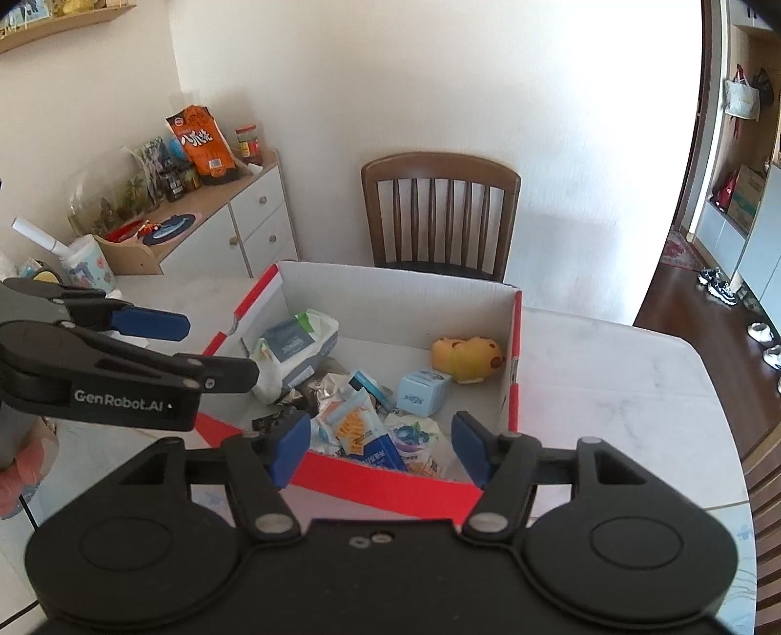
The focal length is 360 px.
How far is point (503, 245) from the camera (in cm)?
100.3
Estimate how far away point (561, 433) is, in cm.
33.6
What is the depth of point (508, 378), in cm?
28.6
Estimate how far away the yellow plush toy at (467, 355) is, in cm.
36.8
